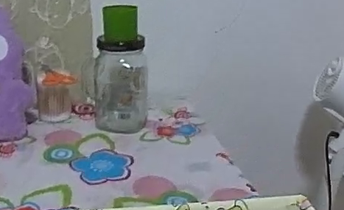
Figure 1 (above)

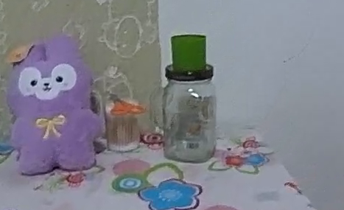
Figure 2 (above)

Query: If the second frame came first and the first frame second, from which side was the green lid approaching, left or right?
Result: right
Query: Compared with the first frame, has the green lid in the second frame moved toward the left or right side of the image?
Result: right
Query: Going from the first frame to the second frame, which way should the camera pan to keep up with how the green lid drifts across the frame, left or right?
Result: right
